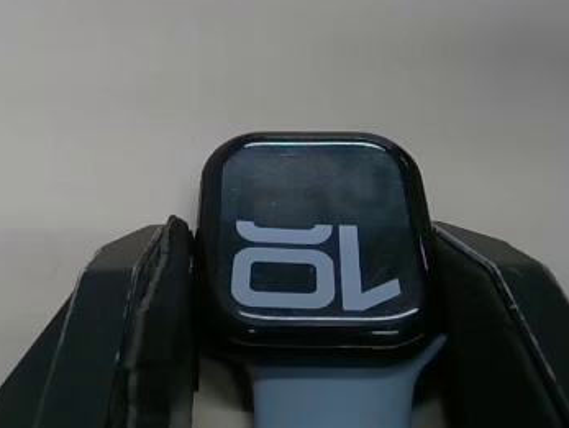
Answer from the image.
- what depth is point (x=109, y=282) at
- 7.5 centimeters
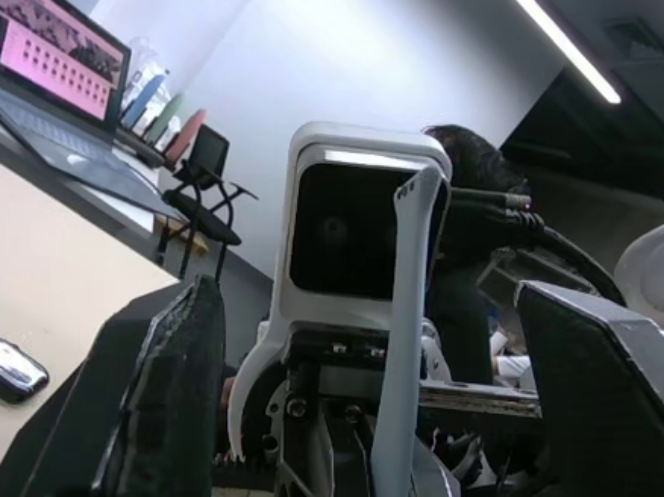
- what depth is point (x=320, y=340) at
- 16.8 centimeters
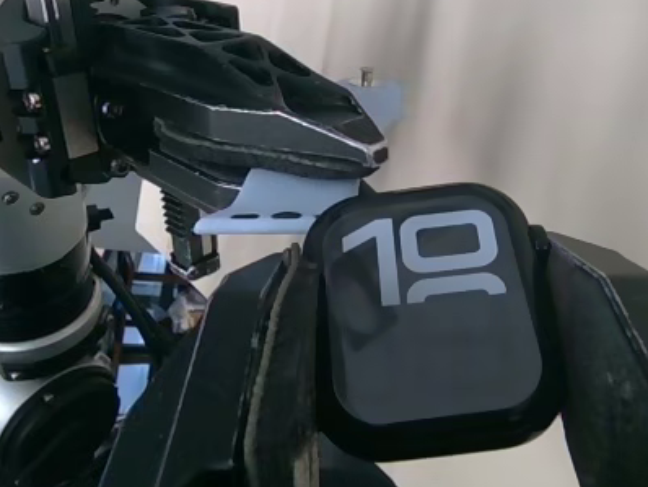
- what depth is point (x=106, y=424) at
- 32.5 centimeters
